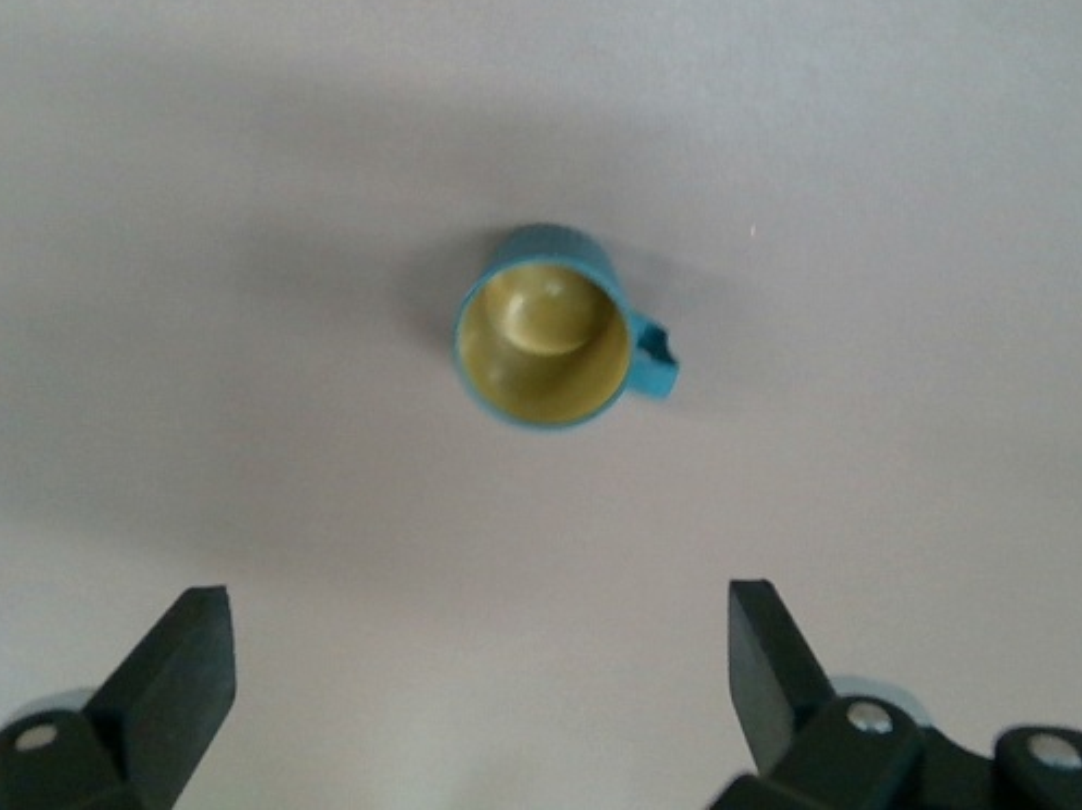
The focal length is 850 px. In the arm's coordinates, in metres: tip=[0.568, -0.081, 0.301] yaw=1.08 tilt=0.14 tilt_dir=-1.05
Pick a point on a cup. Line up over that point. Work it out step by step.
Cup: pixel (554, 342)
Going straight down, the gripper lands at: (553, 270)
Gap right in the image: about 0.000 m
Gap up in the image: about -0.041 m
Image right, in the arm's axes = (cos(yaw), sin(yaw)) = (cos(1.08), sin(1.08)) = (0.471, 0.882)
Image up, in the arm's axes = (-sin(yaw), cos(yaw)) = (-0.882, 0.471)
Move = gap right * image right + gap up * image up = 0.000 * (0.471, 0.882) + (-0.041) * (-0.882, 0.471) = (0.036, -0.019) m
Goal = tip + move = (0.568, -0.081) + (0.036, -0.019) = (0.604, -0.100) m
Distance to move = sqrt(0.036^2 + (-0.019)^2) = 0.041 m
Lined up before the move (within 0.02 m)? 0.041 >= 0.02, so no
